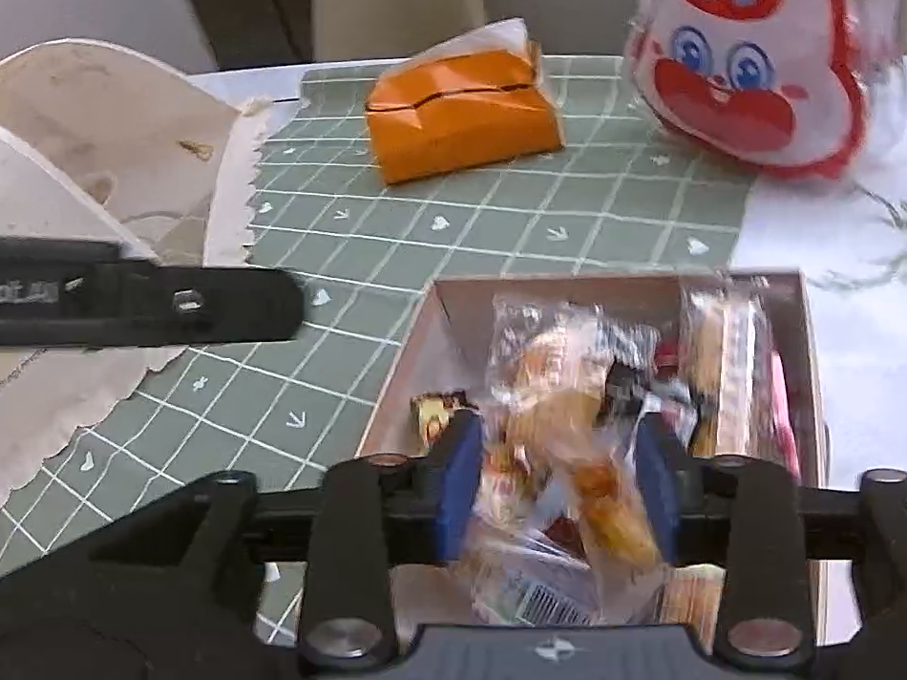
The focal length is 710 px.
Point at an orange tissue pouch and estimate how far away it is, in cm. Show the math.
Position in the image: (461, 117)
Edges: (369, 131), (543, 90)
Apparent span = sqrt((543 - 369)^2 + (131 - 90)^2) = 179 px
Real span ≈ 14.7 cm
Distance from the camera = focal length * real span / apparent span = 710 * 14.7 / 179 = 58.3 cm
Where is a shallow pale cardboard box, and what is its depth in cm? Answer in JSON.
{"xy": [413, 361], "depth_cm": 36.0}
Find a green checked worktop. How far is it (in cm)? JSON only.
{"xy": [528, 208], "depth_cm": 53.4}
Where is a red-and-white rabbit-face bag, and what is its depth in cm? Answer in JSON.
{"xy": [757, 60], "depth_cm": 44.4}
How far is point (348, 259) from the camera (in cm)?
53.2
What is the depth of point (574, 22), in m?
1.431
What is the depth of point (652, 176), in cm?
53.0
